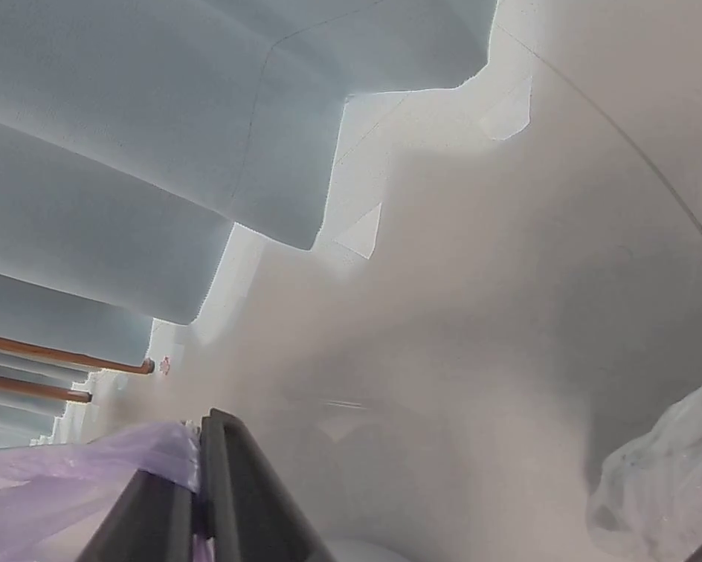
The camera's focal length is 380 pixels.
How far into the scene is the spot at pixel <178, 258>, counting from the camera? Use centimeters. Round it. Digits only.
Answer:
39
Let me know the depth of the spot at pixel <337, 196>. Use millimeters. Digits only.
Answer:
347
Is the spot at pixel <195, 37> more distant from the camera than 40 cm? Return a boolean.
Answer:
False
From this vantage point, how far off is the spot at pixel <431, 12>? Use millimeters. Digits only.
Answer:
200
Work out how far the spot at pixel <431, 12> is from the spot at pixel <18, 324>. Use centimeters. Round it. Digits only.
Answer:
55
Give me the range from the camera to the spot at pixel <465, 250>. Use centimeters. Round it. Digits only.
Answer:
26
